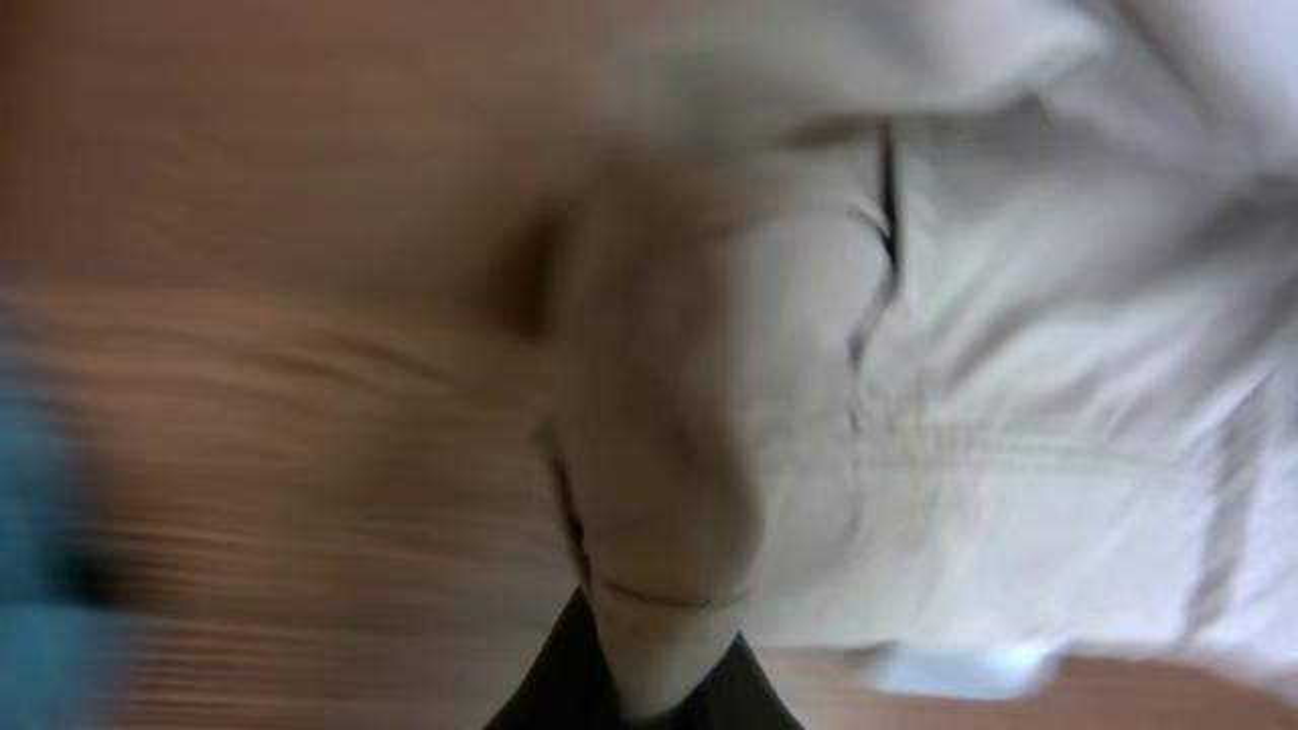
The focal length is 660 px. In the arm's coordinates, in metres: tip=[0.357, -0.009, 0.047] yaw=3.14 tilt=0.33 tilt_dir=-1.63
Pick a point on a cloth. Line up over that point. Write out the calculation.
Cloth: pixel (690, 406)
Going straight down, the gripper lands at: (643, 479)
Offset right in the image ≈ 0.010 m
Offset up in the image ≈ 0.018 m
Image right, in the arm's axes = (cos(yaw), sin(yaw)) = (cos(3.14), sin(3.14)) = (-1.000, 0.002)
Image up, in the arm's axes = (-sin(yaw), cos(yaw)) = (-0.002, -1.000)
Move = offset right × image right + offset up × image up = 0.010 × (-1.000, 0.002) + 0.018 × (-0.002, -1.000) = (-0.010, -0.018) m
Goal = tip + move = (0.357, -0.009) + (-0.010, -0.018) = (0.347, -0.027) m
Length of the move = √((-0.010)² + (-0.018)²) = 0.021 m
Lined up before the move (within 0.02 m)? 0.021 ≥ 0.02, so no
